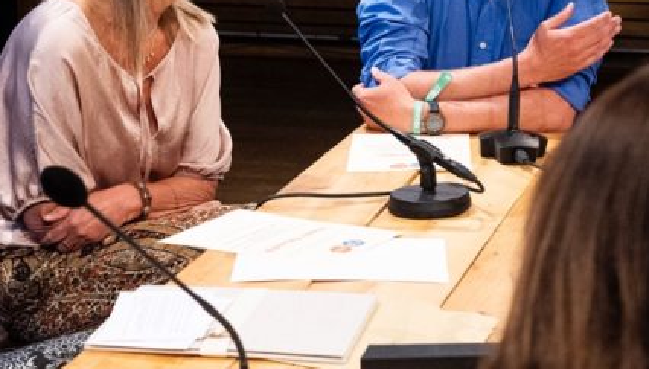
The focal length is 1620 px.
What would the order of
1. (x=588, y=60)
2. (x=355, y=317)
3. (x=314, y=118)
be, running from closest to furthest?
(x=355, y=317)
(x=588, y=60)
(x=314, y=118)

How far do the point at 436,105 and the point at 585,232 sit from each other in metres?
2.39

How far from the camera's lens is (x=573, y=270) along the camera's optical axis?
1.10 metres

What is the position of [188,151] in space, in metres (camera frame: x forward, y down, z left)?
(3.43, -0.07, 0.29)

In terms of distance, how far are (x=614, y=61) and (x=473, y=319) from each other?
5711 mm

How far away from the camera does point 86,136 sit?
10.7 ft

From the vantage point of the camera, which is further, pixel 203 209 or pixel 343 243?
pixel 203 209

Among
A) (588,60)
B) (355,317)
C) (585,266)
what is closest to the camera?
(585,266)

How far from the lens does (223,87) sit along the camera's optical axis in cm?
754

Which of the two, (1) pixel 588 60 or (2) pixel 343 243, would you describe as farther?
(1) pixel 588 60

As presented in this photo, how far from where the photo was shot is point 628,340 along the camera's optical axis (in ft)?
3.59

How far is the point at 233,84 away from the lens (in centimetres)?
765

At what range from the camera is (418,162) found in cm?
320

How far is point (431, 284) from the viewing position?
2.48 metres

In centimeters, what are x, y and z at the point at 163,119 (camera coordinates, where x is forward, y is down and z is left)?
(332, -13, 33)

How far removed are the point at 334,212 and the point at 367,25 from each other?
1041 mm

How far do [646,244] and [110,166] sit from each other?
2.33 metres

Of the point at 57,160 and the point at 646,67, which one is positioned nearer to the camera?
the point at 646,67

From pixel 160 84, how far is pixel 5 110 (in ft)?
1.06

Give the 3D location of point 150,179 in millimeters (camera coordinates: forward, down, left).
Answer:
(3395, -11, 363)

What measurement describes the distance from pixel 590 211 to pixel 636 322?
82 mm

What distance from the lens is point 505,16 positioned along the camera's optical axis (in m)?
3.86

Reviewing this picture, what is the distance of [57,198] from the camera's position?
1.72 metres
